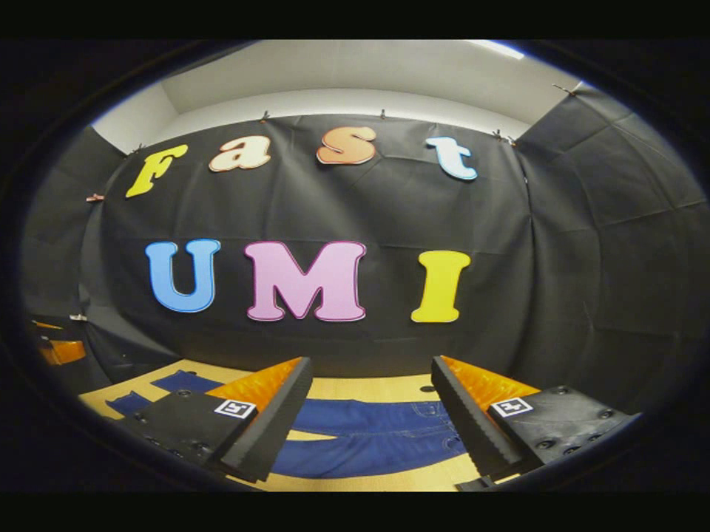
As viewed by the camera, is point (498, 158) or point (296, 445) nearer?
point (296, 445)

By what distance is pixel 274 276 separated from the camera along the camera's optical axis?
2.192 feet

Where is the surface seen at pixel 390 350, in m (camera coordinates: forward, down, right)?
(0.711, 0.309, 0.111)

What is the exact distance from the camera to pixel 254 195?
64.0cm

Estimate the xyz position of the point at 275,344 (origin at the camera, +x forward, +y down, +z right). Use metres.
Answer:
(0.683, 0.280, -0.255)

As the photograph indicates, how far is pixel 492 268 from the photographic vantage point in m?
0.723

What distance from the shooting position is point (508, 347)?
74.1cm

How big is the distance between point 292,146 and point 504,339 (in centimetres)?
108.4

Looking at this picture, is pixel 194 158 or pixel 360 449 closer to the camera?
pixel 360 449

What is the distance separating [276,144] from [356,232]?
1.378ft

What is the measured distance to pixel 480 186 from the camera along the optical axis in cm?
71.5

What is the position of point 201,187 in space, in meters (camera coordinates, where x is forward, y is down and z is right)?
(0.596, -0.284, -0.489)

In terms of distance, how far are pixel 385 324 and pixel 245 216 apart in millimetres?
571

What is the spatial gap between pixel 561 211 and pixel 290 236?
3.106 ft

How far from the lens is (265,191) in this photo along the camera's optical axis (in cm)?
64.3

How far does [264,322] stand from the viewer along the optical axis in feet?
2.221

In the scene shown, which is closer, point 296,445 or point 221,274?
point 296,445

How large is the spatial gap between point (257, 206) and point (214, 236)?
168 millimetres

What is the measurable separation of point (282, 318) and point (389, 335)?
0.338 metres

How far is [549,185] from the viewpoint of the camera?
24.58 inches

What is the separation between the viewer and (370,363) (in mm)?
711
